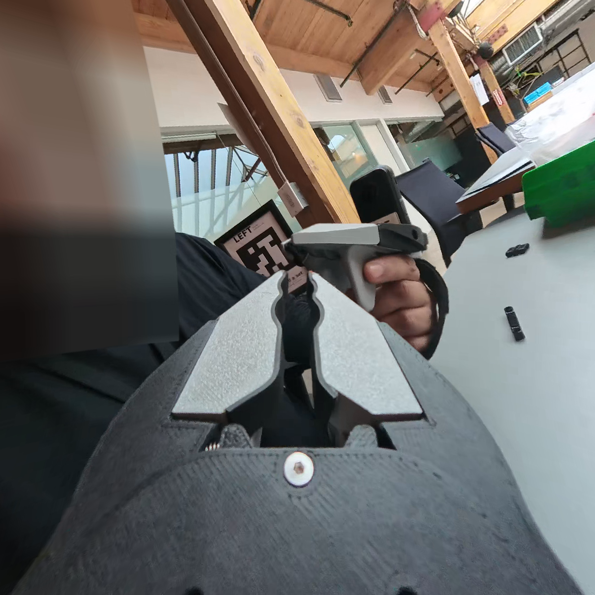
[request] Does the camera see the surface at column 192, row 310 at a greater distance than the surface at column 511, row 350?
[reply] Yes
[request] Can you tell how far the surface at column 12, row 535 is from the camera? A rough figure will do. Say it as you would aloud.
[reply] Seventeen centimetres
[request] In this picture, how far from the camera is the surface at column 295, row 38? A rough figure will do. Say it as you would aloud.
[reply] Three hundred twenty-eight centimetres
